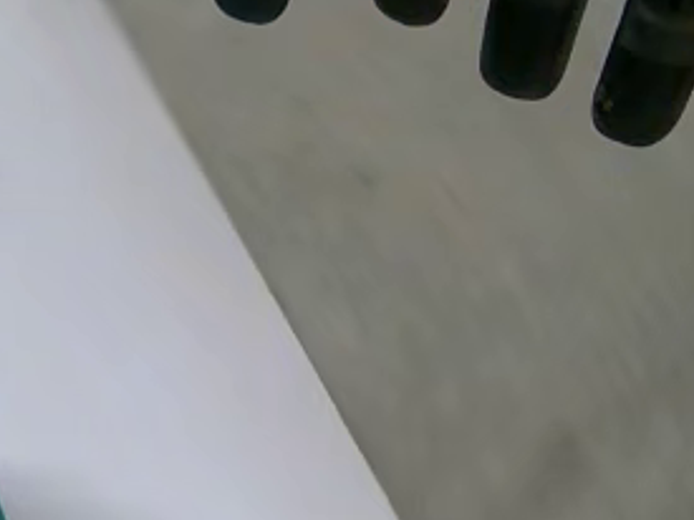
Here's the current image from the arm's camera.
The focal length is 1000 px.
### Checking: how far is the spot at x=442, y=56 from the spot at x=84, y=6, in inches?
About 11.5 inches apart.

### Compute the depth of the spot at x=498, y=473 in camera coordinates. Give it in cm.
Roughly 62.1 centimetres.

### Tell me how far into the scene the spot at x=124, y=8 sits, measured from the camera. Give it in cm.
Roughly 85.6 centimetres.

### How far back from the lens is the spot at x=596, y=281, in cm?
About 62.9 centimetres.

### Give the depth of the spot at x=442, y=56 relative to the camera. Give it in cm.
It's 71.5 centimetres away.

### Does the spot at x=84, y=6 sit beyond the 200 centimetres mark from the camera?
no

